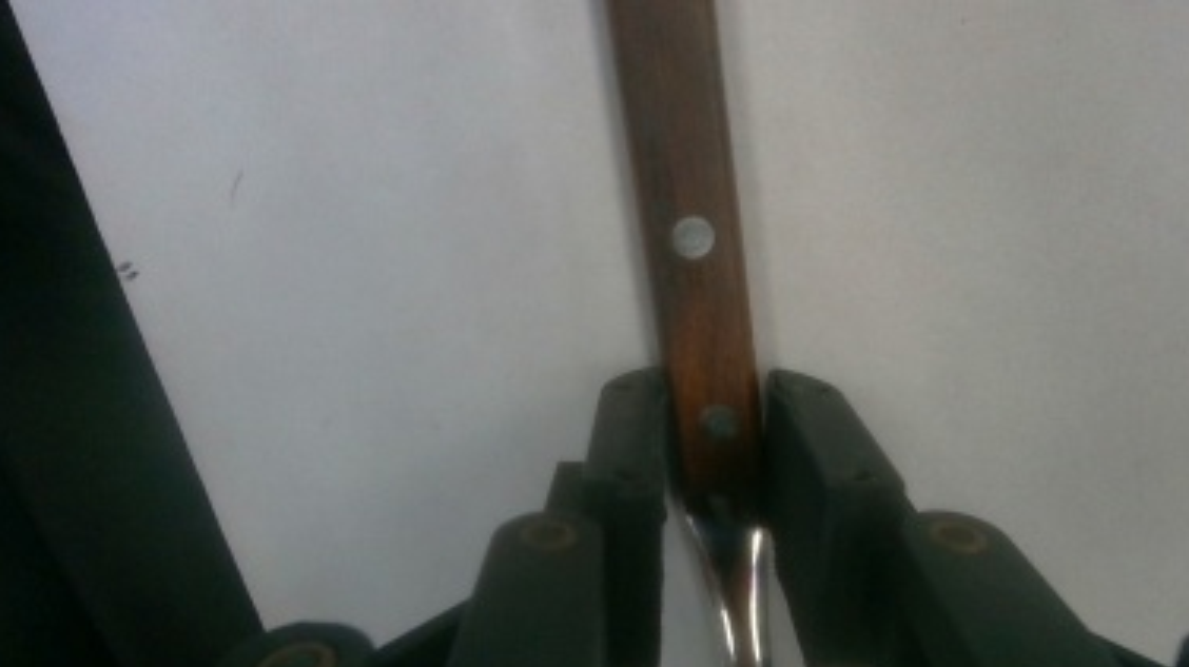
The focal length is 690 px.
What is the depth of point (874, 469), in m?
0.072
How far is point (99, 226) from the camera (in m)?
0.108
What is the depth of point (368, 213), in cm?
10.8
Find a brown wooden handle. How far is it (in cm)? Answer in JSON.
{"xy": [665, 39], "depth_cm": 9.5}
